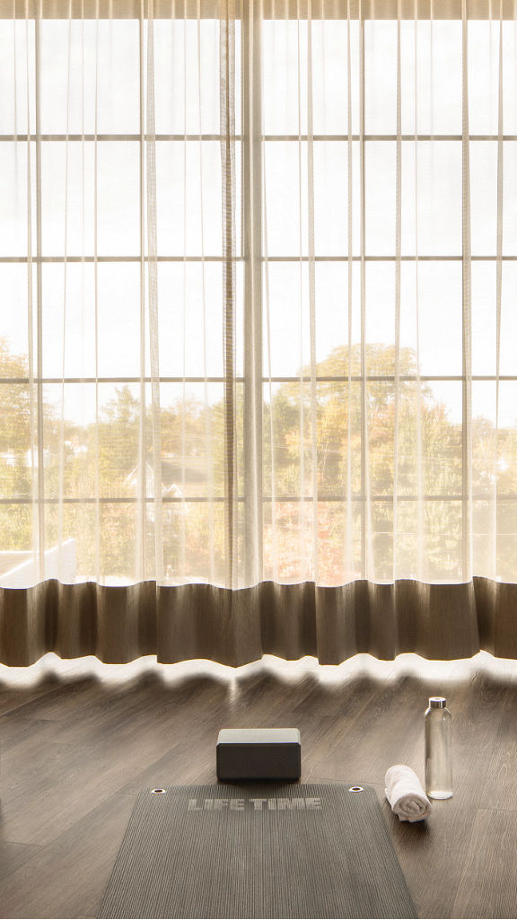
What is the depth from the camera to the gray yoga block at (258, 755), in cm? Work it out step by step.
Edges: (216, 755), (300, 755)
Real size across the view ~ 21.9 cm
Apparent size = 300 - 216 = 84 px
Focal length ~ 750 px
Distance from the camera = focal length * real size / apparent size = 750 * 21.9 / 84 = 195.5 cm
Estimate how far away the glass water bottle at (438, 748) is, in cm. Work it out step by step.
Edges: (439, 697), (438, 800)
Real size across the view ~ 25.9 cm
Apparent size = sqrt((439 - 438)**2 + (800 - 697)**2) = 103 px
Distance from the camera = focal length * real size / apparent size = 750 * 25.9 / 103 = 188.6 cm
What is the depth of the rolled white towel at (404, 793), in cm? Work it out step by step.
Edges: (393, 765), (419, 822)
Real size across the view ~ 14.4 cm
Apparent size = sqrt((419 - 393)**2 + (822 - 765)**2) = 63 px
Distance from the camera = focal length * real size / apparent size = 750 * 14.4 / 63 = 171.4 cm
